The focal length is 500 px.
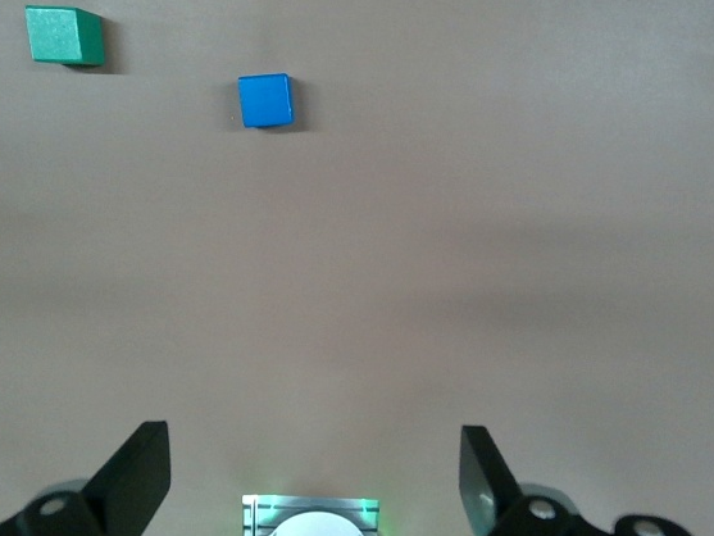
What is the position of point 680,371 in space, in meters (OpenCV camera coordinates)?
(0.440, 0.141, 0.677)

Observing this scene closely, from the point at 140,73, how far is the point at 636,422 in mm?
780

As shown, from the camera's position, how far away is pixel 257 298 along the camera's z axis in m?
0.617

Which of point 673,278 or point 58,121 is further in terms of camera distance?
point 673,278

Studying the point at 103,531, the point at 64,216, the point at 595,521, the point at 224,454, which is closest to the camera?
the point at 103,531

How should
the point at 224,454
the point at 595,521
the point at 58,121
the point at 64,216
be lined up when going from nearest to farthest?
the point at 58,121 < the point at 64,216 < the point at 224,454 < the point at 595,521

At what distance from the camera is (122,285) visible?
604 mm

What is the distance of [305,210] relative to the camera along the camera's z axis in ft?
1.914

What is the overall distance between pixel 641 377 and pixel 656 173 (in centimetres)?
27.9

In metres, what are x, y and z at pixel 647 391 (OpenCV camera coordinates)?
(0.401, 0.170, 0.686)

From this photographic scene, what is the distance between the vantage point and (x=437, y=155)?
56.9 cm

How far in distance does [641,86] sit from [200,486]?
0.765 meters

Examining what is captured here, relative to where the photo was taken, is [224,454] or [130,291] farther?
[224,454]

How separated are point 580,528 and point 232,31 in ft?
1.785

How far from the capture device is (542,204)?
0.593 m

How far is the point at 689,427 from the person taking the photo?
0.708 meters

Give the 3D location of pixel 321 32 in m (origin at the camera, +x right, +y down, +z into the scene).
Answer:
(-0.038, -0.251, 0.521)

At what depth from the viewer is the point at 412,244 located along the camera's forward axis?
0.603 metres

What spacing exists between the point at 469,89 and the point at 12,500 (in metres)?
0.827

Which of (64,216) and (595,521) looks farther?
(595,521)

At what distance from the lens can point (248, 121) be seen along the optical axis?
502mm

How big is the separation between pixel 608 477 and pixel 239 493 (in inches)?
21.19

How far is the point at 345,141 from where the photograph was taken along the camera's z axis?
22.03 inches
